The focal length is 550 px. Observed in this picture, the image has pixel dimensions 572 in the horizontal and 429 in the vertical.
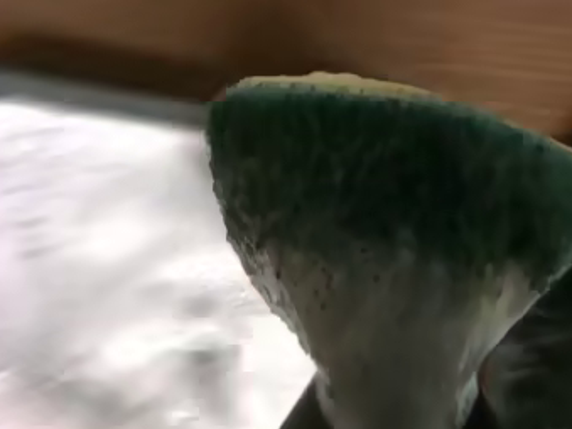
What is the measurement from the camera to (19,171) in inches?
8.77

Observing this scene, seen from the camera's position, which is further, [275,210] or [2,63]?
[2,63]

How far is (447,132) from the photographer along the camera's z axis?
0.256 feet

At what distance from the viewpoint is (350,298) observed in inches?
3.20

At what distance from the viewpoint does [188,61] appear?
241 mm

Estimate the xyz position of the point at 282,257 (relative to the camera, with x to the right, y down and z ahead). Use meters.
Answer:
(0.000, 0.007, 0.086)

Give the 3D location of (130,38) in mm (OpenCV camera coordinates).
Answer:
(-63, -74, 241)

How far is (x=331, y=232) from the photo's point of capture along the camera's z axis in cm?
8.2

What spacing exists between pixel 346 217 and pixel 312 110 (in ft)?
0.06

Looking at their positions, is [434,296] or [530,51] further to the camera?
[530,51]

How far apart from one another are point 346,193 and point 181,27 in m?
0.19

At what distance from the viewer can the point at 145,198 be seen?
228 millimetres

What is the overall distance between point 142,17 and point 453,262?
0.20m

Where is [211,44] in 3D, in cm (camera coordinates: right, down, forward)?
(-3.1, -7.3, 24.2)

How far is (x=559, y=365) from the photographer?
239 mm

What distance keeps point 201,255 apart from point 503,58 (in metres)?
0.17

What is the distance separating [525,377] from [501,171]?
0.642ft

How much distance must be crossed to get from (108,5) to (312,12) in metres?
0.09

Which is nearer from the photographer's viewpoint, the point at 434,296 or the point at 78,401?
the point at 434,296

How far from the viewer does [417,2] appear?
24.5cm

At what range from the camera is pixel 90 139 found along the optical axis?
0.22 meters
